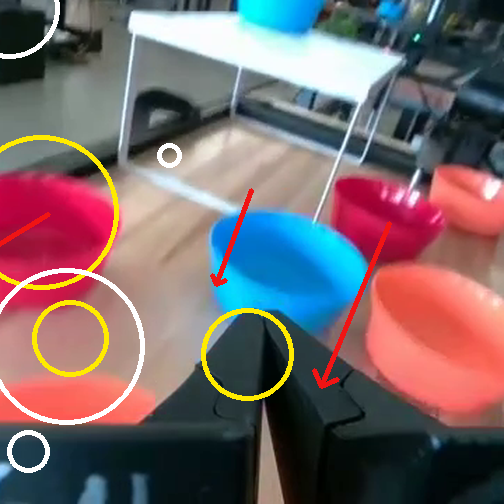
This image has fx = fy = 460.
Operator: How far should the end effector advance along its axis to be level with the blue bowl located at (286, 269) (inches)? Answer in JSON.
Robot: {"estimate_in": 10.4}
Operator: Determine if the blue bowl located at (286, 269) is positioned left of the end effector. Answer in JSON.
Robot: {"estimate": false}
